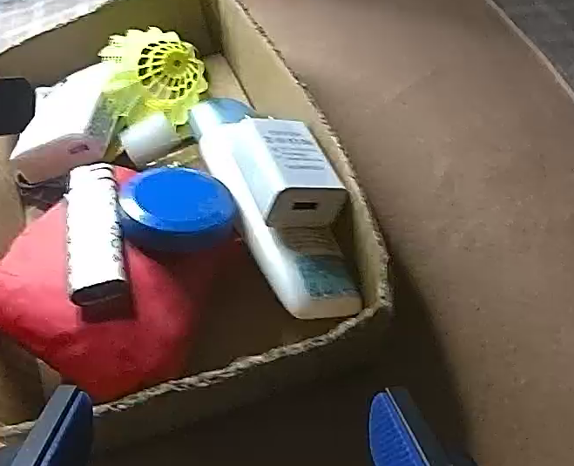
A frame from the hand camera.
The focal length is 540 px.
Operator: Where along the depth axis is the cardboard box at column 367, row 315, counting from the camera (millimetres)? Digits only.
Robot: 182
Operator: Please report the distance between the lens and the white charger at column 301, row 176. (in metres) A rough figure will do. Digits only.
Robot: 0.22
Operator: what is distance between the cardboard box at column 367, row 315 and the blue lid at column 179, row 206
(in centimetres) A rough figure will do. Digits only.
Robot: 9
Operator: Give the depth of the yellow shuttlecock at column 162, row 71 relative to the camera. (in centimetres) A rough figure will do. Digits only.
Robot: 29
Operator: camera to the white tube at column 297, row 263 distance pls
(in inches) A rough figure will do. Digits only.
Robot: 9
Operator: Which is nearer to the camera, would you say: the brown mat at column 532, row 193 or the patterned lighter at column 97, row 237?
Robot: patterned lighter
